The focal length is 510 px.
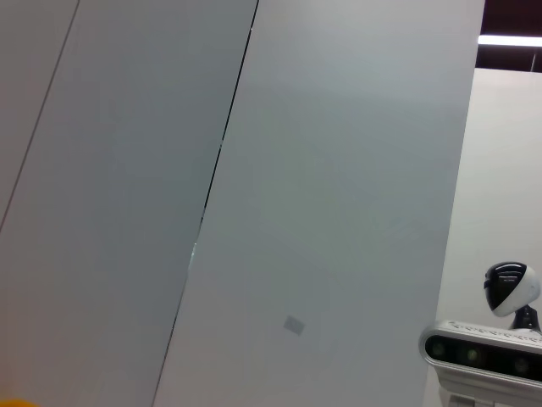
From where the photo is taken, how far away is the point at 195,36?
0.772 metres

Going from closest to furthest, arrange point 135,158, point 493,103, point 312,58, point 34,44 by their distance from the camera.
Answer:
1. point 34,44
2. point 135,158
3. point 312,58
4. point 493,103

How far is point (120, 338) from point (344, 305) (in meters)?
0.326

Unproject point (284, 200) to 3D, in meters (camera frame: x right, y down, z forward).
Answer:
(0.032, -0.009, 0.850)

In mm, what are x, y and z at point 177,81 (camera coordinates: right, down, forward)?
(-127, -180, 748)

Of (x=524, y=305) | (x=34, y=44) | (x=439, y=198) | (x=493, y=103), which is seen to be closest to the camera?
(x=34, y=44)

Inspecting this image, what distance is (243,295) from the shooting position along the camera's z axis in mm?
826

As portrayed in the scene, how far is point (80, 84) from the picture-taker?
22.51 inches

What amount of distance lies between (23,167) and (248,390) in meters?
0.467

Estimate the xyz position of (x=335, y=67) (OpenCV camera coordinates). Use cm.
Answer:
(12.0, -23.7, 88.6)

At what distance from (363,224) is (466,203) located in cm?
169.3

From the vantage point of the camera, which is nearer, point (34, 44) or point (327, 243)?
point (34, 44)

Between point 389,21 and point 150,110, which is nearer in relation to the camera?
point 150,110

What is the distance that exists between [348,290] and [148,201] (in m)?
0.325

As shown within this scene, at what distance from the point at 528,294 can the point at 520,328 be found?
12.2 cm

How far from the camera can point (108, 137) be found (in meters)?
0.627

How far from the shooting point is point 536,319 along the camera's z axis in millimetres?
1830

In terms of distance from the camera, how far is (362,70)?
87.1cm

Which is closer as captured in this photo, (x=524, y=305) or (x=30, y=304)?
(x=30, y=304)

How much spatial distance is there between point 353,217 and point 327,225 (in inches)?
1.69

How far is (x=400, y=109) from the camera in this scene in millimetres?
837

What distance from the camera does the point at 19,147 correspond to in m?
0.507

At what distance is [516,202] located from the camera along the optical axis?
7.459ft
